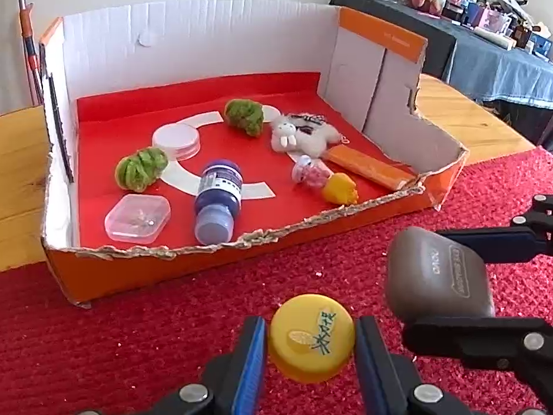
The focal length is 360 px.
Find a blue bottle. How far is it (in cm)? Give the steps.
Position in the image: (222, 183)
Edge pixels: (195, 201), (240, 205)
Size in pixels = √((240 - 195)² + (205 - 201)²) = 45 px
Actual size ≈ 2.6 cm
Depth = focal length × actual size / size in pixels = 360 × 2.6 / 45 = 20.8 cm
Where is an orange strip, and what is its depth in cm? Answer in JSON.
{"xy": [402, 42], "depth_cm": 26.8}
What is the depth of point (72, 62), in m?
0.23
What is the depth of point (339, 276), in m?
0.21
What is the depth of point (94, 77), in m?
0.25
